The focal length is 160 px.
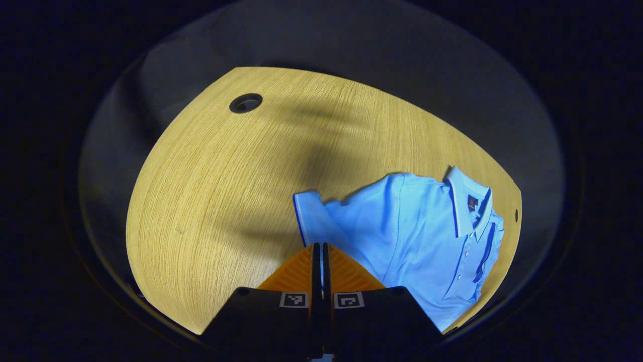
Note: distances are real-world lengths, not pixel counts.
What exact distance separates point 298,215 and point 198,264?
0.149 meters

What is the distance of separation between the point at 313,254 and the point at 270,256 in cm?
5.8

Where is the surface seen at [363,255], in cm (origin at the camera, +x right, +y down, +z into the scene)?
(4.5, 8.6, 15.5)

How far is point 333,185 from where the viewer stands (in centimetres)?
17.9

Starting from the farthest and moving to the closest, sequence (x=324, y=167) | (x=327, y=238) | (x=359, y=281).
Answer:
(x=324, y=167) → (x=327, y=238) → (x=359, y=281)

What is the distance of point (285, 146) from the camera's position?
0.611 ft

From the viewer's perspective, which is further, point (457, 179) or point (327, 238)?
point (457, 179)

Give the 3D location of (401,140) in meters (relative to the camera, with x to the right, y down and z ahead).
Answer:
(0.121, -0.078, 0.213)

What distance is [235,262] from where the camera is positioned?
13.8cm

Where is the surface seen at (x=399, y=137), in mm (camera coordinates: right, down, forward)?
(117, -82, 213)

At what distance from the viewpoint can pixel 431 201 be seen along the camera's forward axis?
18.1 centimetres

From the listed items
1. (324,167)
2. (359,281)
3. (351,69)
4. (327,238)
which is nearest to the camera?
(359,281)

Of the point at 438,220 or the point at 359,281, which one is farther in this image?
the point at 438,220

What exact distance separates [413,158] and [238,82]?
344 millimetres

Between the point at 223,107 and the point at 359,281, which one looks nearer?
the point at 359,281

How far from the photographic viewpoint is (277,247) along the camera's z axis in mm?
151

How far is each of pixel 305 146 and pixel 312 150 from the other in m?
0.010

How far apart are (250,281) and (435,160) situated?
0.320 meters

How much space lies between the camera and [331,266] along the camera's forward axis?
10.4cm

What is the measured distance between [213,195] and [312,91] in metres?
0.229

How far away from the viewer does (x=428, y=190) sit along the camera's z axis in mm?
186

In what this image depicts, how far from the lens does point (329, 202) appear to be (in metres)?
0.172

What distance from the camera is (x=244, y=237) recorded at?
5.81 inches
